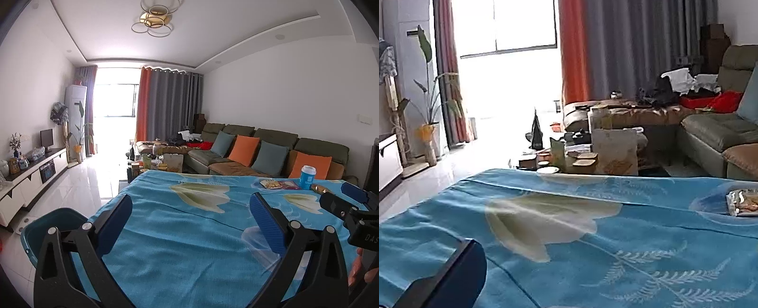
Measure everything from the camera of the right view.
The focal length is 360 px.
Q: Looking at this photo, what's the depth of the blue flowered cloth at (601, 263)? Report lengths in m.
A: 0.30
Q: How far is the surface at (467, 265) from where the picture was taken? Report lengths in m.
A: 0.10
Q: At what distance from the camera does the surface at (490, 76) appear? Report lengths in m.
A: 4.01
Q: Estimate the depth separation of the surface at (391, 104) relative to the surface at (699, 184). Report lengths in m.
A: 2.61
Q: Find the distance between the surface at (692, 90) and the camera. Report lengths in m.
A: 2.85
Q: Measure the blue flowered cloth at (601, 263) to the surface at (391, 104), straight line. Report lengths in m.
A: 3.25
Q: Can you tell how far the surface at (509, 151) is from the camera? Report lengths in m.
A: 3.46
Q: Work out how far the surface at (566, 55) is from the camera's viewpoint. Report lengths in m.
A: 3.68
